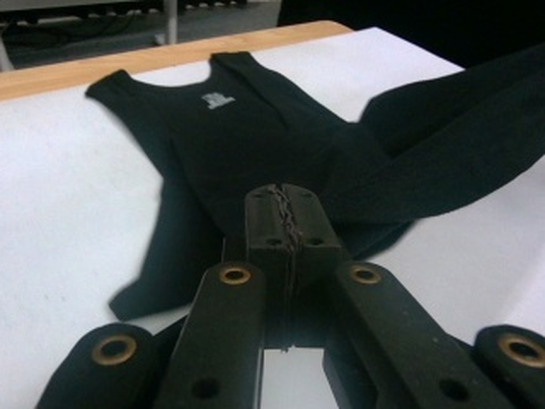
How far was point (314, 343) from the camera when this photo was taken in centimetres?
8.7

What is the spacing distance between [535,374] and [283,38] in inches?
24.67

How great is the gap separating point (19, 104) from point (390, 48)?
1.716 feet

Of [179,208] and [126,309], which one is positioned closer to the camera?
[126,309]

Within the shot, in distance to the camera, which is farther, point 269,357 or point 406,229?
point 406,229

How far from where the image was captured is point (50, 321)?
0.643ft

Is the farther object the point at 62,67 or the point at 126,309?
the point at 62,67

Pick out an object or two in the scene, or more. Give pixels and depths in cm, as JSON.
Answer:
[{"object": "small white label", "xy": [218, 99], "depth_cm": 39.1}]

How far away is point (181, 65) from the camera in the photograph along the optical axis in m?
0.436

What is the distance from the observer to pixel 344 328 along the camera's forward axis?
67 mm

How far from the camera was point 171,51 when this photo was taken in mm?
505

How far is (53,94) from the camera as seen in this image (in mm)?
349

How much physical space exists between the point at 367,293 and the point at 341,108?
387mm

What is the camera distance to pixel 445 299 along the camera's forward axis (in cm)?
26.2

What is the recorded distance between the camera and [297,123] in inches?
14.95

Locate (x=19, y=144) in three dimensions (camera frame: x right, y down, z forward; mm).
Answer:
(-211, -50, 291)

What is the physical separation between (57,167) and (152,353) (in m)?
0.277

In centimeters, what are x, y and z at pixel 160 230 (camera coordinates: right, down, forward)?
(-7.9, 1.9, 25.5)
